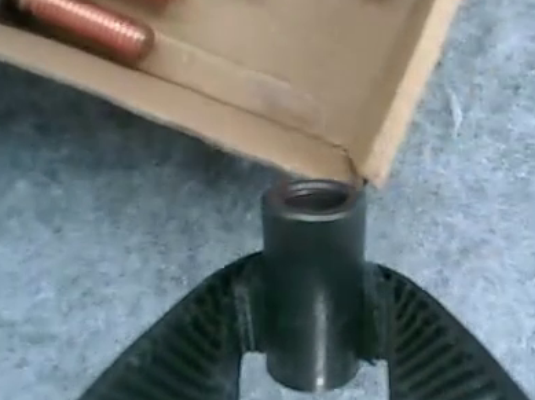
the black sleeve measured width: 0.018m
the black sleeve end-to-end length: 0.039m
